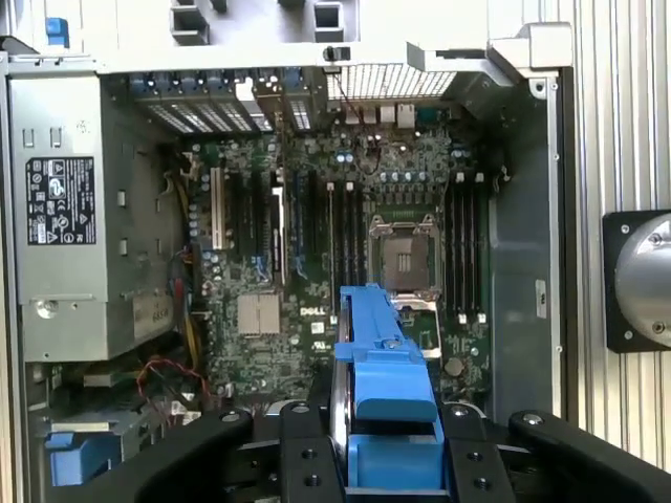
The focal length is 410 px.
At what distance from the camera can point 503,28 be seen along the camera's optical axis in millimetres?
457

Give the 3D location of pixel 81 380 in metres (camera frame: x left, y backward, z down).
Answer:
(0.224, -0.356, 0.111)

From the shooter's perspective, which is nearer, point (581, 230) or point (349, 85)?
point (349, 85)

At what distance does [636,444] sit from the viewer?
1.552ft

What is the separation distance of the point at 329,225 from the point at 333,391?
338mm

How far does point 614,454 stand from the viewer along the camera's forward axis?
85 millimetres

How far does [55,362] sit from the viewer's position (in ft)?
0.996

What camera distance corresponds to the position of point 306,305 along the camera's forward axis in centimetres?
44.6

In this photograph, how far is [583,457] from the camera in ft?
0.282

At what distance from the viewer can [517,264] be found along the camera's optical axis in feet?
1.243

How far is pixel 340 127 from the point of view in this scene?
1.434 ft

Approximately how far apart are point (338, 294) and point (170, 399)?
0.193 m

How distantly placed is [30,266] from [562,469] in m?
0.348

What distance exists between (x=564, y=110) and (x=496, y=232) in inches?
6.40

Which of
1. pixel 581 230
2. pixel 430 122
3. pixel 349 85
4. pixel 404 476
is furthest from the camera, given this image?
pixel 581 230

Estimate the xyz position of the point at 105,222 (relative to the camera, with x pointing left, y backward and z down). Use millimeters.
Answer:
(171, -300, -23)

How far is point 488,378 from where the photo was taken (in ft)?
1.469

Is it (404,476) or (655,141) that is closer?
(404,476)

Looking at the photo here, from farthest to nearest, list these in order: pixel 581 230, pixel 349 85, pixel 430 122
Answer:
pixel 581 230, pixel 430 122, pixel 349 85

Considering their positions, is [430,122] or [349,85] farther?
[430,122]

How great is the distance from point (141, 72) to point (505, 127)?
1.038 ft

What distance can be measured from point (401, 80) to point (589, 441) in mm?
312

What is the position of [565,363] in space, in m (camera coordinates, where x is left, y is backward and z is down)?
(-0.168, -0.299, 0.080)
